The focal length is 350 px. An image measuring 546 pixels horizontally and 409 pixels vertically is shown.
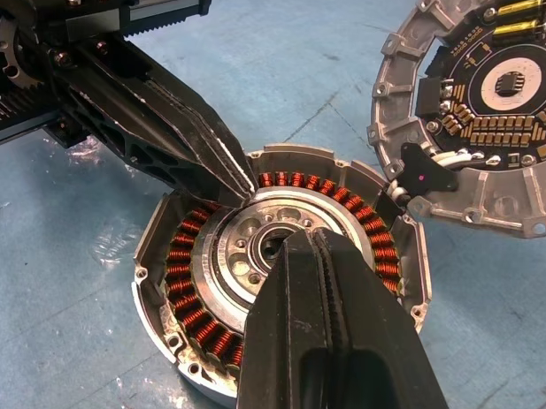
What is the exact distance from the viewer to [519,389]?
0.116 m

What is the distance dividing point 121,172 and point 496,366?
17.9 centimetres

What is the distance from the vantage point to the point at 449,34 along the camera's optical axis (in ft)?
0.381

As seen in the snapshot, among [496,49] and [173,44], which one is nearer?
[496,49]

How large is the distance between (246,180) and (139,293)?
47 millimetres

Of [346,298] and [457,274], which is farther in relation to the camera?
[457,274]

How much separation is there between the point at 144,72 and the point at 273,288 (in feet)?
0.285

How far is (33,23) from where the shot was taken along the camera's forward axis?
100 mm

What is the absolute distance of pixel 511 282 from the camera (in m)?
0.139

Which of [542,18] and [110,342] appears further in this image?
[110,342]

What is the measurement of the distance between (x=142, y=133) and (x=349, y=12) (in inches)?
9.86

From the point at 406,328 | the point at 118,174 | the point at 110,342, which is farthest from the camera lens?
the point at 118,174

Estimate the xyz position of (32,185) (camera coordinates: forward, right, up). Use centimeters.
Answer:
(17.1, -11.9, 1.0)

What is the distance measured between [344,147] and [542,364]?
121 mm

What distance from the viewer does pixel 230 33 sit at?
0.873ft

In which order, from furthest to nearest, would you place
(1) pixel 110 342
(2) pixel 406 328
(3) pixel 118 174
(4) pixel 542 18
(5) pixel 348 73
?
(5) pixel 348 73, (3) pixel 118 174, (1) pixel 110 342, (4) pixel 542 18, (2) pixel 406 328

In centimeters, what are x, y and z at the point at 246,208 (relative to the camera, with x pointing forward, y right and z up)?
(12.6, -0.9, -0.2)

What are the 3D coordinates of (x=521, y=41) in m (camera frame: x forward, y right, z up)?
(0.103, 0.074, 0.049)

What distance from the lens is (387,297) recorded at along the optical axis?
68 millimetres

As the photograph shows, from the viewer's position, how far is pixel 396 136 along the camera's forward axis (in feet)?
0.420

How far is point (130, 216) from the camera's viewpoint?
159 mm

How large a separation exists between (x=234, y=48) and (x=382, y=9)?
136 mm

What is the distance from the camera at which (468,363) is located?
0.120 metres
